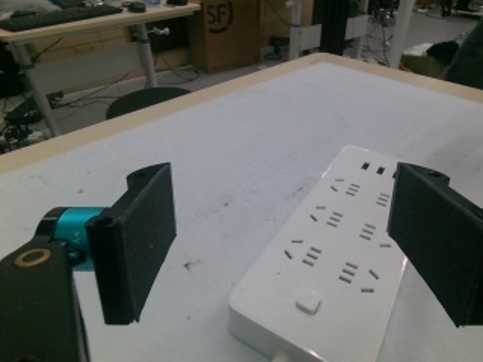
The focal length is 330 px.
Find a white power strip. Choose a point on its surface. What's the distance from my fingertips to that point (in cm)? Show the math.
Where the fingertips would meet: pixel (281, 202), depth ≈ 11.4 cm
White power strip: pixel (313, 297), depth ≈ 19.1 cm
Forward = object depth − fingertip depth = 19.1 − 11.4 = 7.7 cm
Right of the fingertips ≈ 2.5 cm
Down from the fingertips ≈ 6.1 cm
Straight-line distance = √(forward² + right² + down²) = √(7.7² + 2.5² + 6.1²) = 10.1 cm
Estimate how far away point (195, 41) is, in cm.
261.7
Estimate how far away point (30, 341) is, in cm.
4.6
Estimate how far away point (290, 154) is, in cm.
38.0
